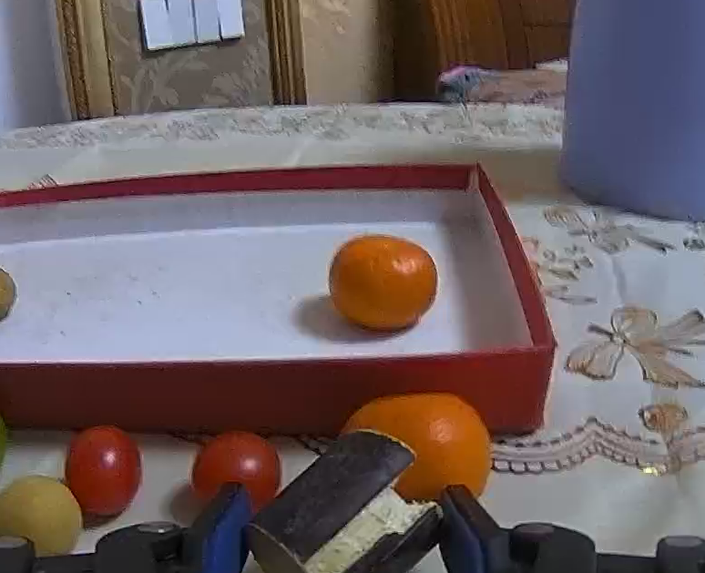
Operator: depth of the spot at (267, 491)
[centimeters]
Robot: Roughly 18.5 cm from the viewpoint.
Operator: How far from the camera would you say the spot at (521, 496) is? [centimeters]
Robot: I'd say 19.4 cm.
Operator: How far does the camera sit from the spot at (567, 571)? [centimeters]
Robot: Approximately 8.0 cm.
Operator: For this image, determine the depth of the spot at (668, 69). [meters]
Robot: Somewhere near 0.368 m.
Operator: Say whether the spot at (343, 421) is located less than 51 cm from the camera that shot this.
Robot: yes
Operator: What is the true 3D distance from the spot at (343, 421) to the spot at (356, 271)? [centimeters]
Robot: approx 7.3 cm
